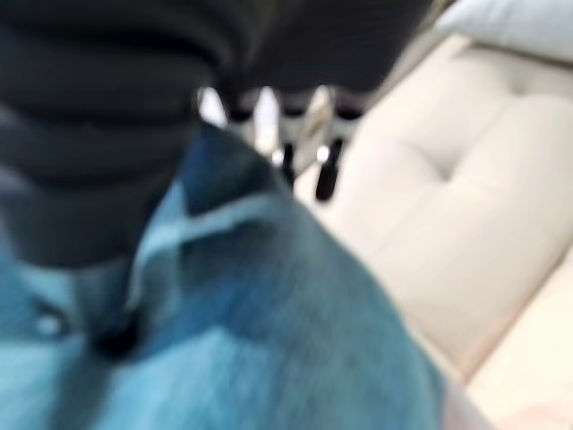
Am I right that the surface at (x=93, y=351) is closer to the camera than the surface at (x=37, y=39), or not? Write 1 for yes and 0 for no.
0

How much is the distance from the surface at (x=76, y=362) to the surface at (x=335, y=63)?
Approximately 10 centimeters

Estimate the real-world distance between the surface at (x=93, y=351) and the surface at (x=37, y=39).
Approximately 7 centimeters

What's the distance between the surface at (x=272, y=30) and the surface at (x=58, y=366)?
Approximately 9 centimeters

